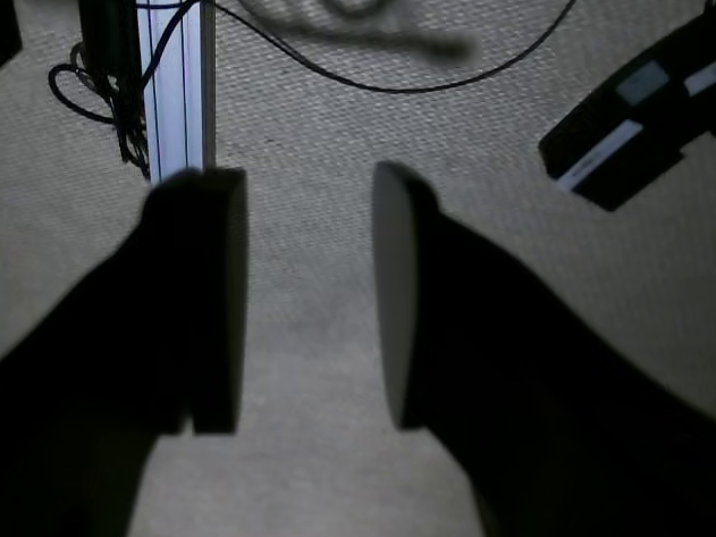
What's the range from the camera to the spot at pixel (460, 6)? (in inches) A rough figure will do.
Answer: Approx. 20 inches.
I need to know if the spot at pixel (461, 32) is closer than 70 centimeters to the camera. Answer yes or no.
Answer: Yes.
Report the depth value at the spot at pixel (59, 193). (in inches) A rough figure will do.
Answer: Approx. 25 inches.
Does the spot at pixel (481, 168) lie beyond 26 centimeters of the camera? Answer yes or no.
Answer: Yes.
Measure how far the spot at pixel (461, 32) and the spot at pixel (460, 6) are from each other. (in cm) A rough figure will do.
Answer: Approx. 2 centimeters.
